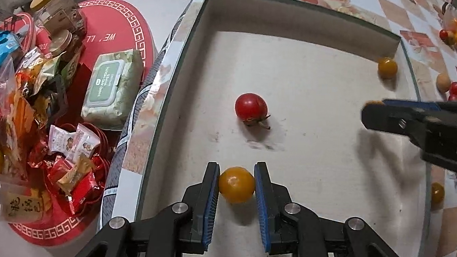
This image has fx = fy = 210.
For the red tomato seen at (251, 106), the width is 0.024 m.
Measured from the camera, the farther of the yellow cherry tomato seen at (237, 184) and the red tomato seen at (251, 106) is the red tomato.
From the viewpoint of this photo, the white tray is 0.152 m away.
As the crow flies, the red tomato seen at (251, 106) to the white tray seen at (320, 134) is 0.061 m.
